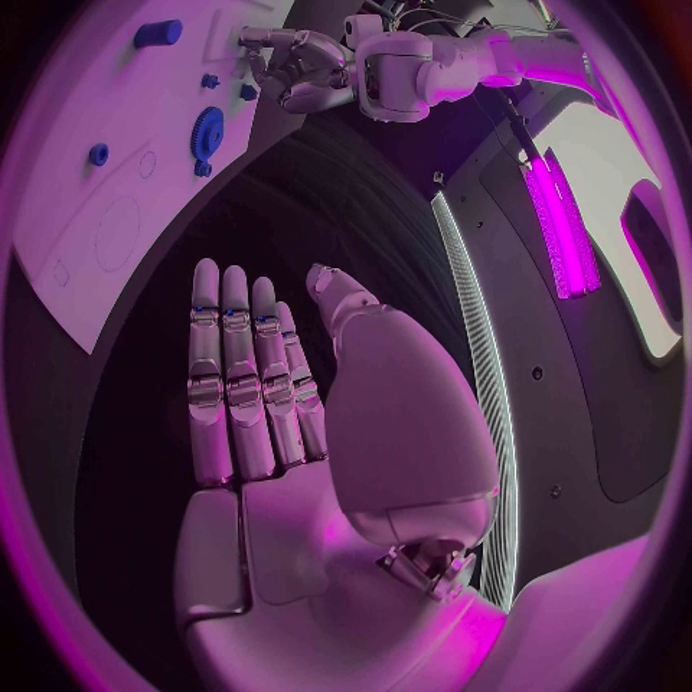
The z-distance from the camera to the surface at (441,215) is 7.4 ft.
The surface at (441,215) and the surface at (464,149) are 3.2 ft apart.
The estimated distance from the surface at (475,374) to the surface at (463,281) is 2.6 ft.
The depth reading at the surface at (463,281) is 5.4 ft.
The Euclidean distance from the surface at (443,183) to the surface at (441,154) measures 1.3 ft.
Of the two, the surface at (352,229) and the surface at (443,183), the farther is the surface at (443,183).
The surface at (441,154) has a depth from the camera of 6.9 ft.
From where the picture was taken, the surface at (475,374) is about 4.2 ft away.
